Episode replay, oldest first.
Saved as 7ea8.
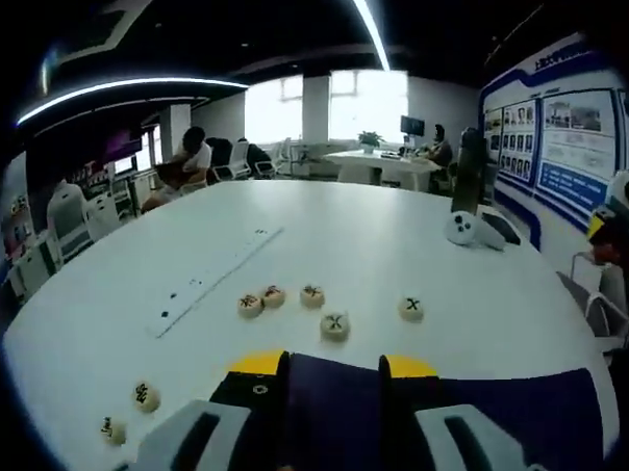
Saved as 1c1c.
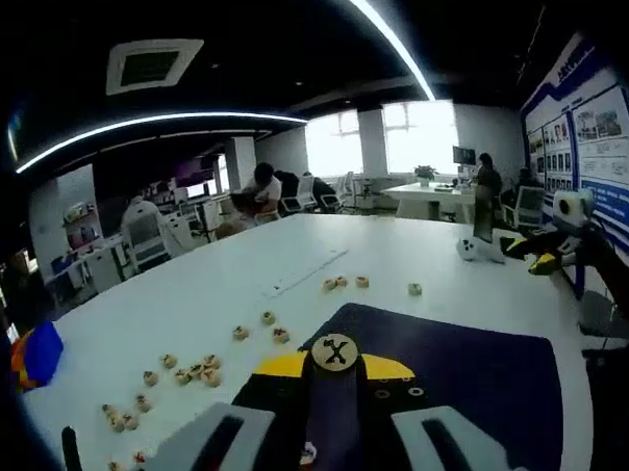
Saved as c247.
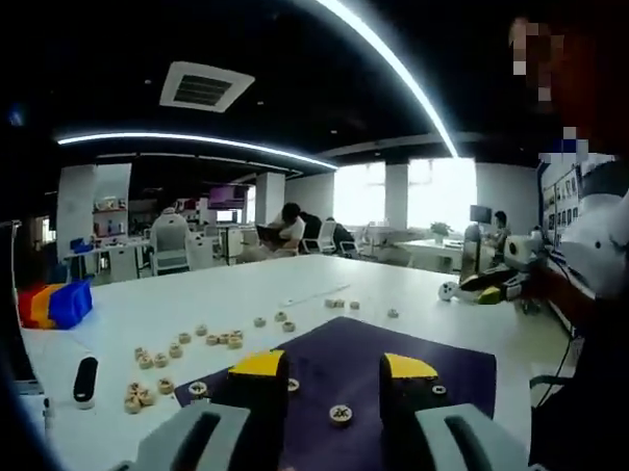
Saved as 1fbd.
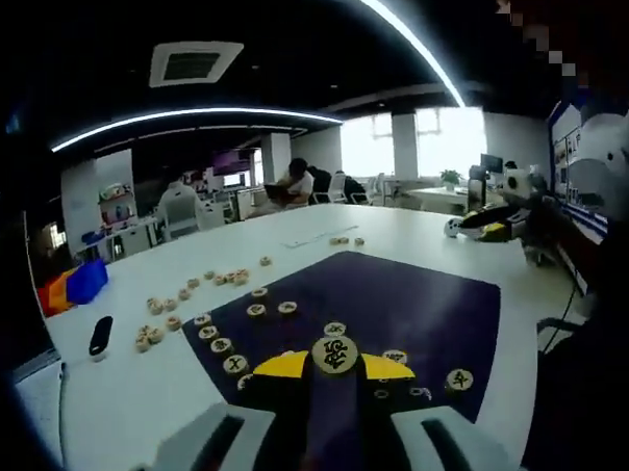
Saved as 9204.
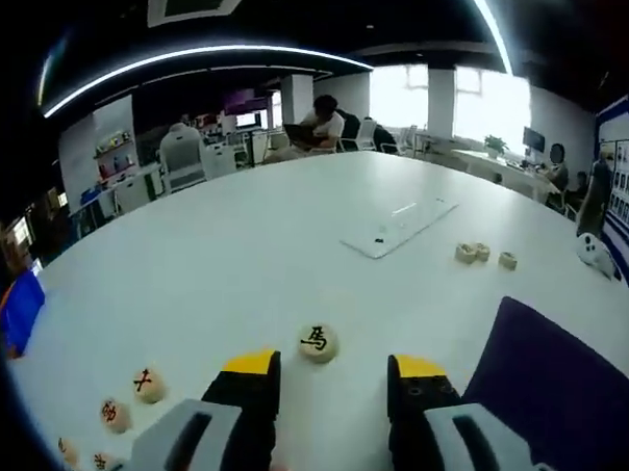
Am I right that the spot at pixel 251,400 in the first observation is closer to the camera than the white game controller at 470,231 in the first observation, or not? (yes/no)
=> Yes
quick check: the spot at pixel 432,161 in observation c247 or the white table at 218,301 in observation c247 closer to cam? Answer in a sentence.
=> The white table at 218,301 in observation c247 is nearer the lens.
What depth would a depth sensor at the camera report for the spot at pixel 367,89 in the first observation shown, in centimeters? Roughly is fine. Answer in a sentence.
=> The spot at pixel 367,89 in the first observation shown sits about 373 centimetres away.
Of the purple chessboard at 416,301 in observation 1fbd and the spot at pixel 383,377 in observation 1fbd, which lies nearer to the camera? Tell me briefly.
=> Should be the spot at pixel 383,377 in observation 1fbd.
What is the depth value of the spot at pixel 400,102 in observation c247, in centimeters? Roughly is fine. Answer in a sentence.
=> The spot at pixel 400,102 in observation c247 sits about 257 centimetres away.
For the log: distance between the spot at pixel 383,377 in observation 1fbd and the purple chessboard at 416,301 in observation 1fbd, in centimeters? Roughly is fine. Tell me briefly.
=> Close to 25 centimetres.
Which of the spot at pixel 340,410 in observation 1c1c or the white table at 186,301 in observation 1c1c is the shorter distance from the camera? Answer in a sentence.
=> That's the spot at pixel 340,410 in observation 1c1c.
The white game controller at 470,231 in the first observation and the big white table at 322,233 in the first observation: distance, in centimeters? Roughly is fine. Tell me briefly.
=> 27 centimetres
